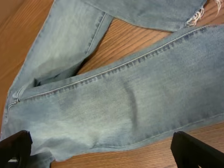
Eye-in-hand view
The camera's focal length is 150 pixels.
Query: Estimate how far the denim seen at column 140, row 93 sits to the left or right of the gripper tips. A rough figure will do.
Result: Probably 8 cm to the right.
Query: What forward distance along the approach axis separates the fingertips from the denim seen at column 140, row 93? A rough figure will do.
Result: Approx. 19 cm.
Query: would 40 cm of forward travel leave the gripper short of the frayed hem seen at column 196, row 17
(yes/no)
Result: no
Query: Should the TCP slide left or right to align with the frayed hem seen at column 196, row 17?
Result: Right, that's it.
